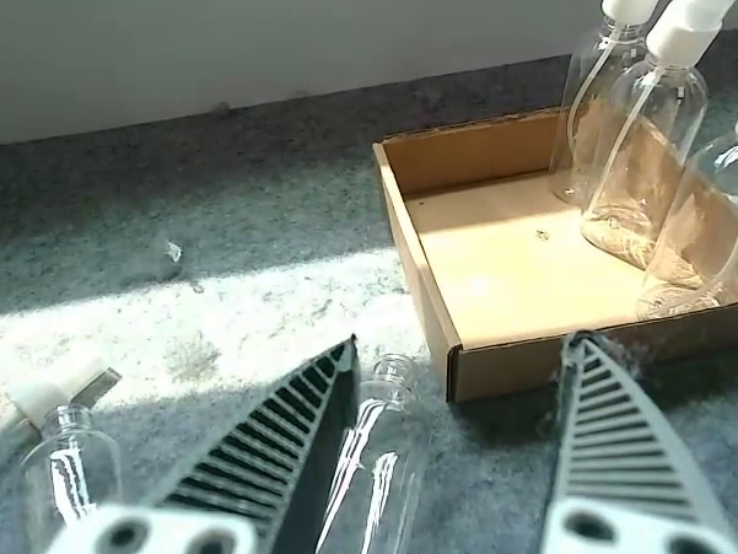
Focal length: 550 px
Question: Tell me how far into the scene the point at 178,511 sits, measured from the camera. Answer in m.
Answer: Maybe 0.082 m.

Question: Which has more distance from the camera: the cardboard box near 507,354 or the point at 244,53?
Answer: That's the point at 244,53.

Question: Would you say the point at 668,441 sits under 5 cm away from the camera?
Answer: No

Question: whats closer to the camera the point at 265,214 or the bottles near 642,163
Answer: Closer: the bottles near 642,163

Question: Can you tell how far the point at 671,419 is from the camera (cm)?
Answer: I'd estimate 23.1 cm.

